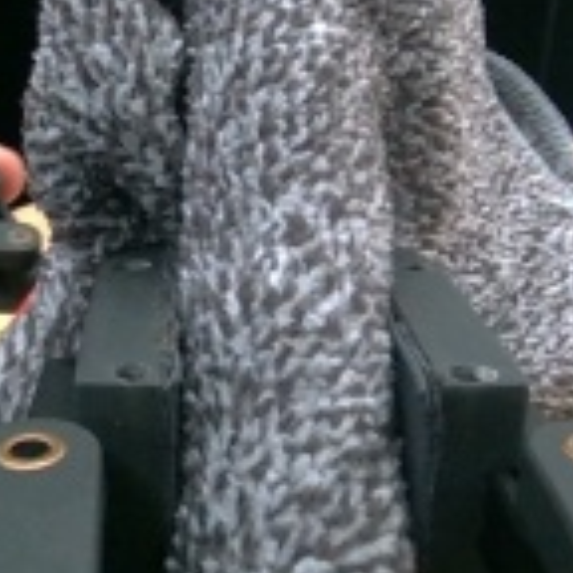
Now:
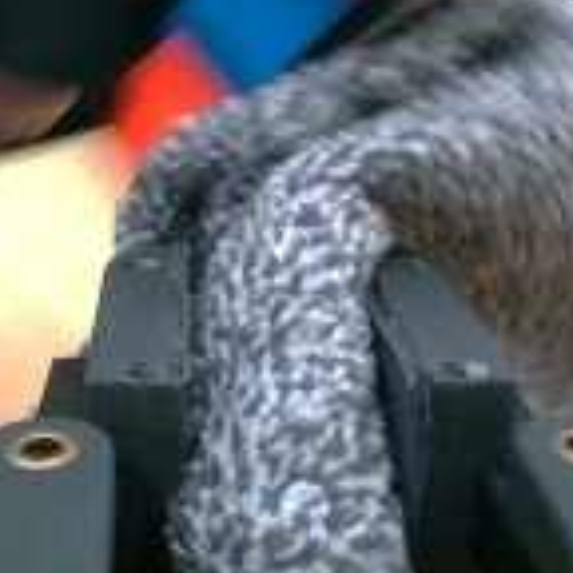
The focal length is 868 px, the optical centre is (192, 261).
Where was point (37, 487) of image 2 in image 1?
on the gripper
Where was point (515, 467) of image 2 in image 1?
on the gripper
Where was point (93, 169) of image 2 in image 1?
out of view
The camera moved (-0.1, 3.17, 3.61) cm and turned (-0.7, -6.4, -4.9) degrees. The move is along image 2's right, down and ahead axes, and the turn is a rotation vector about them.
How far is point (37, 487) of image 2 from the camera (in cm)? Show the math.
Match in image 1: it moves with the camera, so can't triangulate
Depth: about 6.8 cm
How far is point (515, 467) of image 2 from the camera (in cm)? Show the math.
Match in image 1: it moves with the camera, so can't triangulate
Depth: about 7.3 cm
